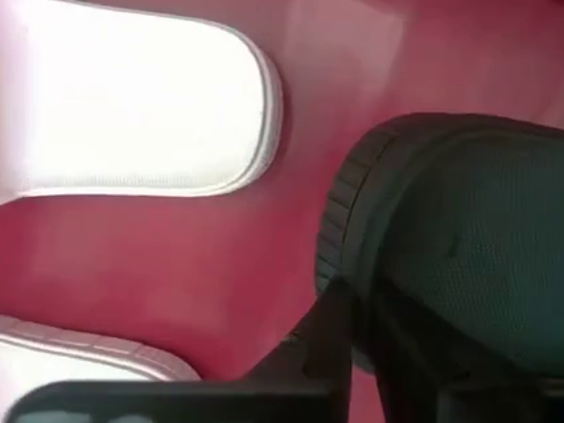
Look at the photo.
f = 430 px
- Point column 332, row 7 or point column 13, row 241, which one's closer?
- point column 332, row 7
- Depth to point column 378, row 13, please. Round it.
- 21cm
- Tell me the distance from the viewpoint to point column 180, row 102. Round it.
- 20cm
